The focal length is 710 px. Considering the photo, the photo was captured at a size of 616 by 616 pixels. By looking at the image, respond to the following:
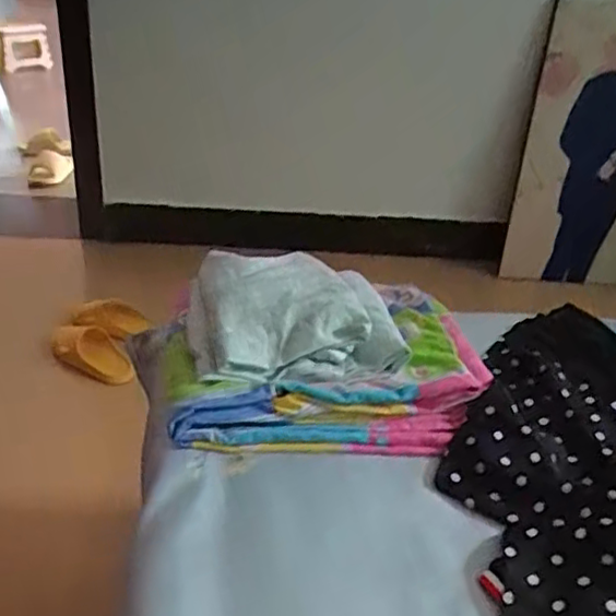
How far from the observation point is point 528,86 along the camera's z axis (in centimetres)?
186.1

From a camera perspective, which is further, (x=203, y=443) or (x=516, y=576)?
(x=203, y=443)

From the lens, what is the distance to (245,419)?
26.64 inches

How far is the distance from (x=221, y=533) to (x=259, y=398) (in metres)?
0.14

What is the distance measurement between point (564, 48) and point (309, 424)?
4.973ft

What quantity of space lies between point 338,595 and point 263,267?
0.42 metres

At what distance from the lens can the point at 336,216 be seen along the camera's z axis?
6.876 ft

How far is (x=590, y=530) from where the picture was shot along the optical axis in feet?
1.96

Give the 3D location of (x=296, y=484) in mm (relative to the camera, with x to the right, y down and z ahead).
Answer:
(-10, 160, 635)

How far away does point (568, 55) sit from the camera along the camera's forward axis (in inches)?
71.95

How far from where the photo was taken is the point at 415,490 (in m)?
0.65

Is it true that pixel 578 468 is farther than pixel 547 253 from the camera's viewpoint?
No

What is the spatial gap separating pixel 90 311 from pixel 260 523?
1.14m

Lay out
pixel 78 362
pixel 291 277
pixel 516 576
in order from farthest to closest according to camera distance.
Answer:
pixel 78 362, pixel 291 277, pixel 516 576

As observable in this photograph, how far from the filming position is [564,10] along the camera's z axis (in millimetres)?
1760

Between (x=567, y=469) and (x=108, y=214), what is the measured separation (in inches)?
64.83

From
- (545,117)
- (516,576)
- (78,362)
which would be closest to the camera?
(516,576)

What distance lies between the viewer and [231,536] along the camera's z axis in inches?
23.41

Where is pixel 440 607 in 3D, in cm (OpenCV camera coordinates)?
(10.3, 23.3, 54.6)

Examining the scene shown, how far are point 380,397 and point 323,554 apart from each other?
180 mm

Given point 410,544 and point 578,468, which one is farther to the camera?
point 578,468

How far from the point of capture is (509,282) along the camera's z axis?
2.12m

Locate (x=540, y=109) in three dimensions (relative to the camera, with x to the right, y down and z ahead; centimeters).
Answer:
(62.0, -52.9, 191.2)
